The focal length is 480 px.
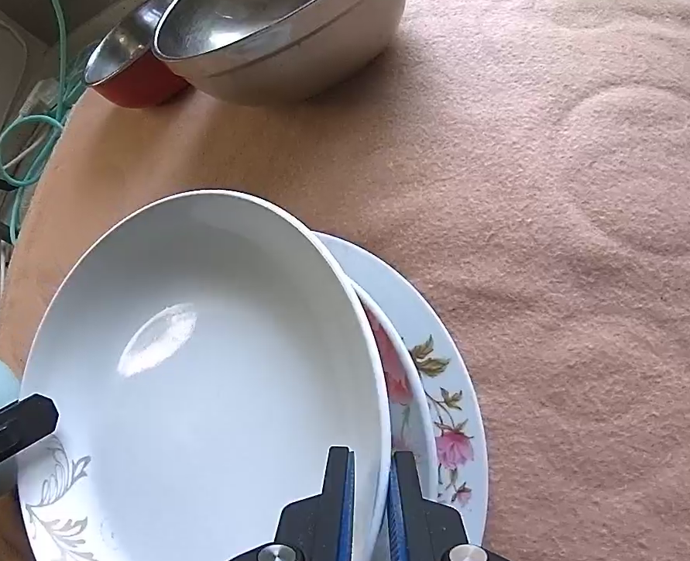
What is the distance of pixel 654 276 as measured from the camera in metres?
0.15

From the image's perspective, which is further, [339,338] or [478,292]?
[478,292]

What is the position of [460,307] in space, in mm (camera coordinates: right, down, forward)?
(45, 10, 181)

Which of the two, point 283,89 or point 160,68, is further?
point 160,68

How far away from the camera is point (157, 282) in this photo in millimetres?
190

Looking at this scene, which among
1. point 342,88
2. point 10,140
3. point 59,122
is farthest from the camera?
point 10,140

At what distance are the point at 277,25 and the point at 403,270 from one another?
0.384ft

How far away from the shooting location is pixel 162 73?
290 millimetres

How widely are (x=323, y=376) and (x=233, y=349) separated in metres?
0.04

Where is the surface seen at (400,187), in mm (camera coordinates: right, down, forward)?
(24, -41, 209)

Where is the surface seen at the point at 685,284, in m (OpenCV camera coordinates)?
(0.127, -0.003, 0.146)

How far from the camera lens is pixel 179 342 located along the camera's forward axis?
0.19 m

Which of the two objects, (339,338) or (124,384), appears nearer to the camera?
(339,338)

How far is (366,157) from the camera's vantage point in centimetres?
22.4

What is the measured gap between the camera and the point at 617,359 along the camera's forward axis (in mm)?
149

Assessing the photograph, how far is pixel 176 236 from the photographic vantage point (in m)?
0.18

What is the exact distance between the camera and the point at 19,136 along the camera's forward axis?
471 millimetres

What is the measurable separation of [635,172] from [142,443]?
0.23 metres

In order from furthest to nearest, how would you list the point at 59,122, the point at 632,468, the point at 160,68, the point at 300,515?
the point at 59,122 > the point at 160,68 > the point at 632,468 > the point at 300,515

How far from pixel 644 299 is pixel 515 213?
61 mm

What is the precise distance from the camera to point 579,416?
5.83 inches

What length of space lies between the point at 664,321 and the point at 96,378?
0.779ft

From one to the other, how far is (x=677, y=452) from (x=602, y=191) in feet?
0.34
